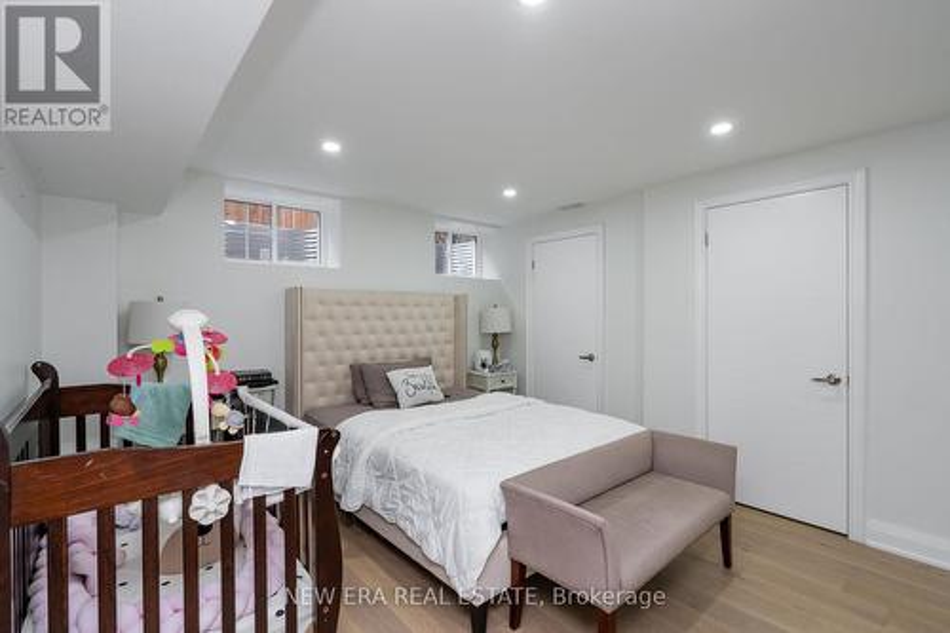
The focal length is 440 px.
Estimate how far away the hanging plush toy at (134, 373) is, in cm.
134.3
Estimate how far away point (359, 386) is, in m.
3.571
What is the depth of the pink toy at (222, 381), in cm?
139.8
